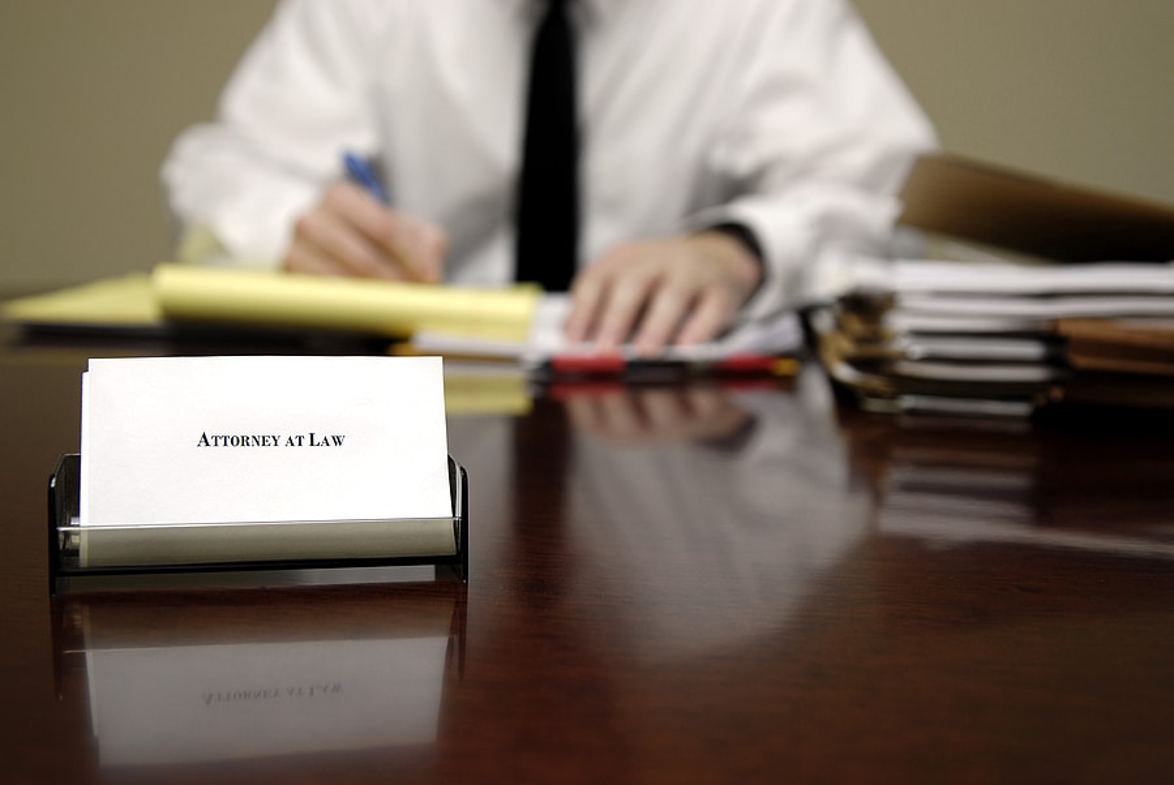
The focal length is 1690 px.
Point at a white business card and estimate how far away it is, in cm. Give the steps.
Pixel: (262, 440)
Edges: (82, 442), (445, 437)
Apparent size = √((445 - 82)² + (442 - 437)²) = 363 px
Physical size ≈ 8.8 cm
Depth = focal length × physical size / apparent size = 1690 × 8.8 / 363 = 41.0 cm
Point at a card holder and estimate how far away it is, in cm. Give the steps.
Pixel: (248, 539)
Edges: (48, 539), (467, 543)
Apparent size = √((467 - 48)² + (543 - 539)²) = 419 px
Physical size ≈ 10.2 cm
Depth = focal length × physical size / apparent size = 1690 × 10.2 / 419 = 41.1 cm
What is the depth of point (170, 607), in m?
0.40
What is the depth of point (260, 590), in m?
0.41
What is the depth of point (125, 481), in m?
0.40
